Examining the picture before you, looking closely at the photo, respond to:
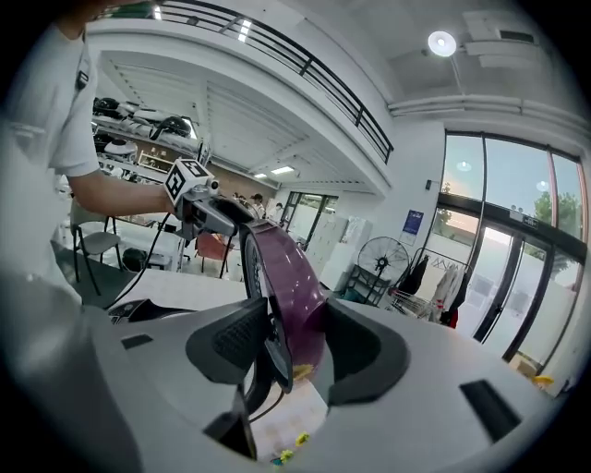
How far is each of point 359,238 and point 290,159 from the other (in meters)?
2.717

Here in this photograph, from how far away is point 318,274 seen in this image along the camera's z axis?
329.3cm

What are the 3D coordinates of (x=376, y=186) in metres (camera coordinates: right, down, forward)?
(1.589, -0.925, 2.486)

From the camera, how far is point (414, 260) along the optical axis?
2.076 meters

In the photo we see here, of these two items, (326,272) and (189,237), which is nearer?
(189,237)

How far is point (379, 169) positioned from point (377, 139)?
2.950ft

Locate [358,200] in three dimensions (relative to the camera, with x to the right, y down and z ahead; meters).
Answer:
(1.598, -0.813, 3.362)

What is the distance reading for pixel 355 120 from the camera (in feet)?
6.757

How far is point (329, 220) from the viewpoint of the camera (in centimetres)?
346.2

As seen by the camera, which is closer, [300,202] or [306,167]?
[306,167]

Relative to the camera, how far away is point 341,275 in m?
2.763

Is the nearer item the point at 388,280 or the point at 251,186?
the point at 388,280

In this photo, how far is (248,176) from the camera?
18.970ft

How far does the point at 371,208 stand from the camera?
3022 millimetres

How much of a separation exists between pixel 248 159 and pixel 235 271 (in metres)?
4.136

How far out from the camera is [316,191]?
502.6cm

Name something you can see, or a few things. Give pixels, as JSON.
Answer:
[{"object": "lid", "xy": [287, 276]}]

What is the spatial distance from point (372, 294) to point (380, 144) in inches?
129.11
